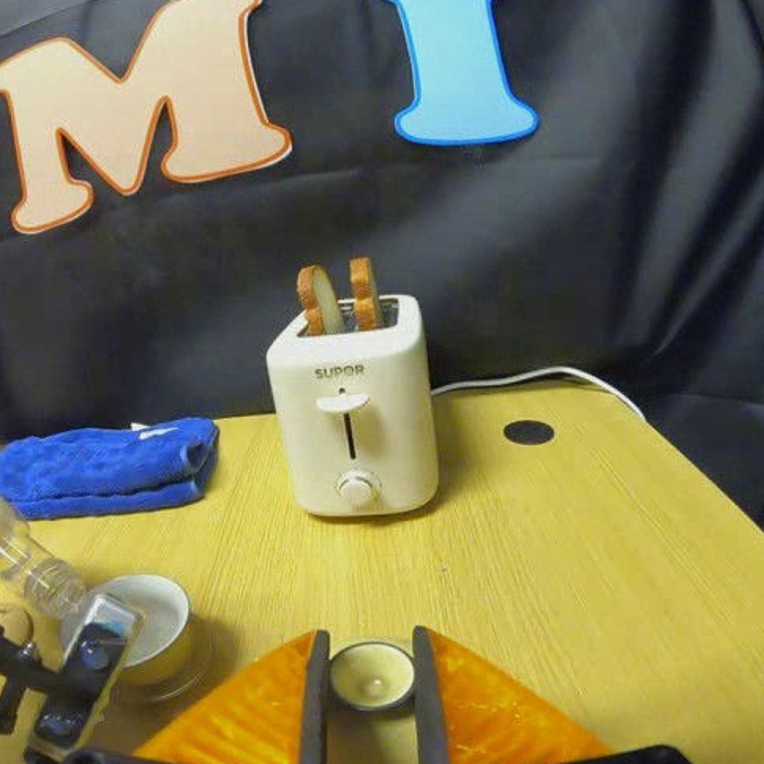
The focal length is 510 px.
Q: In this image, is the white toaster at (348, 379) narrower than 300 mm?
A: yes
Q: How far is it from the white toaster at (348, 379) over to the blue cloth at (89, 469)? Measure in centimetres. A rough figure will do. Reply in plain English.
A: The vector from the white toaster at (348, 379) to the blue cloth at (89, 469) has a length of 36 cm.
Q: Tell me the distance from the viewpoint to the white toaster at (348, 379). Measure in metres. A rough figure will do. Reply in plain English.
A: The z-distance from the camera to the white toaster at (348, 379) is 0.37 m.
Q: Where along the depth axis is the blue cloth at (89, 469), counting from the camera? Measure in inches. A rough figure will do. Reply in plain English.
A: From the viewpoint of this photo, the blue cloth at (89, 469) is 21 in away.
